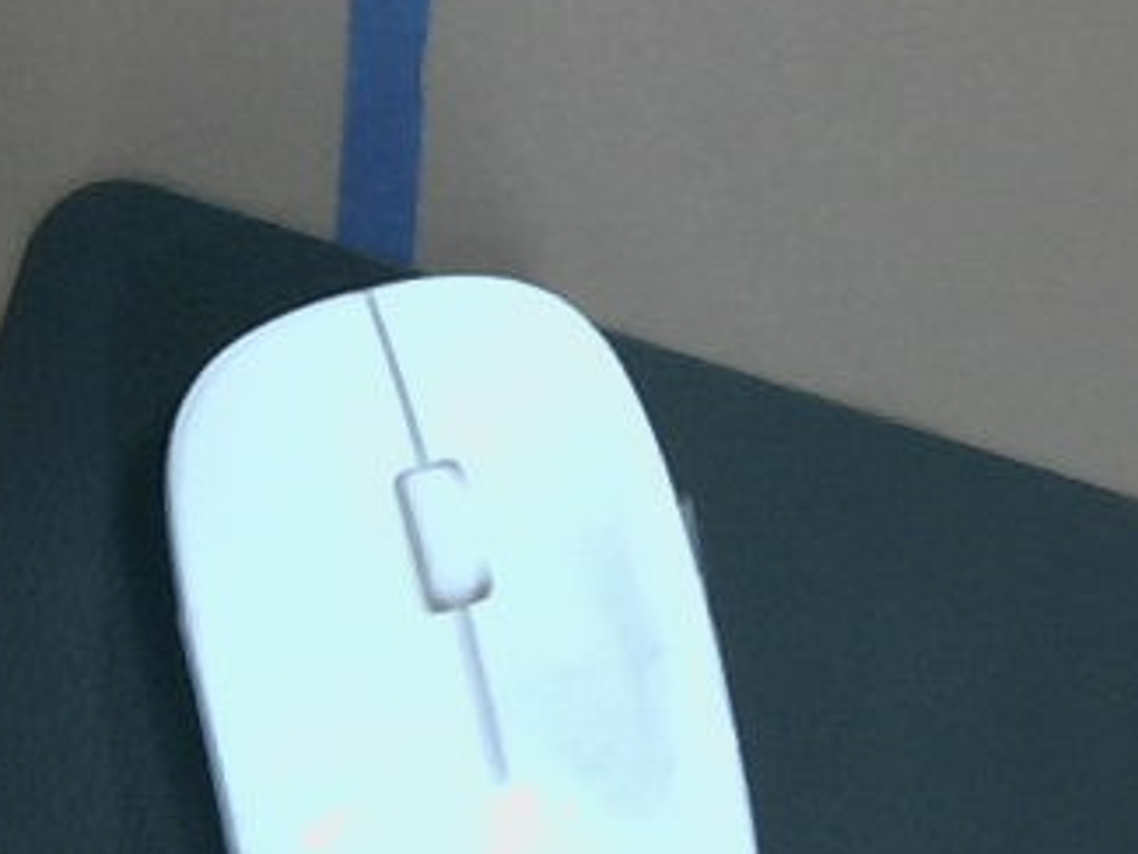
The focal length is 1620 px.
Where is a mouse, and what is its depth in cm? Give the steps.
Pixel: (449, 649)
Endpoints: (207, 739), (711, 633)
Span in pixels = sqrt((711 - 207)^2 + (739 - 633)^2) = 515 px
Physical span ≈ 5.7 cm
Distance = focal length * physical span / span in pixels = 1620 * 5.7 / 515 = 17.9 cm
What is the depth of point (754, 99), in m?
0.209
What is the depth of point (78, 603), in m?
0.195
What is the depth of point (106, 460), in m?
0.195
